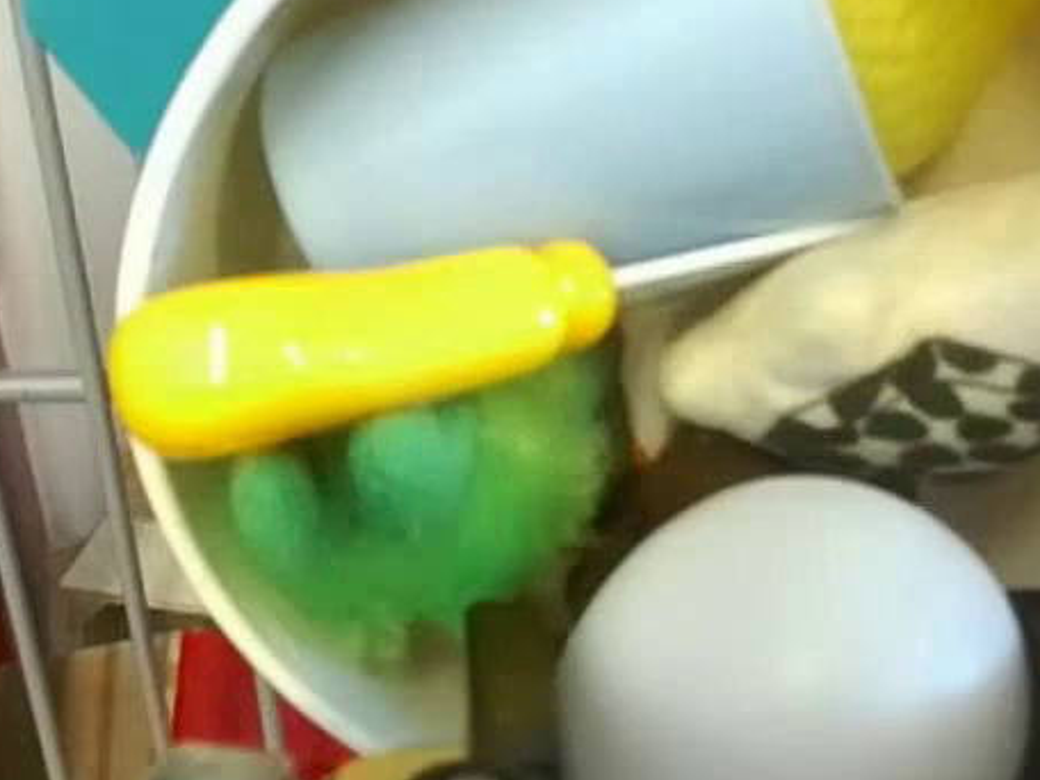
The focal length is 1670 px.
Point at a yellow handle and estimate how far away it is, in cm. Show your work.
Position in the image: (361, 350)
Endpoints: (113, 388), (616, 294)
Size in pixels = sqrt((616 - 113)^2 + (388 - 294)^2) = 512 px
Physical size: about 5.5 cm
Distance from the camera = focal length * physical size / size in pixels = 1670 * 5.5 / 512 = 17.9 cm
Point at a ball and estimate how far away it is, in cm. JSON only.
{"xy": [792, 726], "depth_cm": 14.6}
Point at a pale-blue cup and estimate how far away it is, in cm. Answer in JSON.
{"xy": [585, 53], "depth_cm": 17.5}
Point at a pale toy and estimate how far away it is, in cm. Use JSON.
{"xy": [977, 277], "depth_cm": 17.6}
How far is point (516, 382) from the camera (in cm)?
18.9
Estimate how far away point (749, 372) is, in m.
0.191
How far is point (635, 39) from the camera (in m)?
0.172
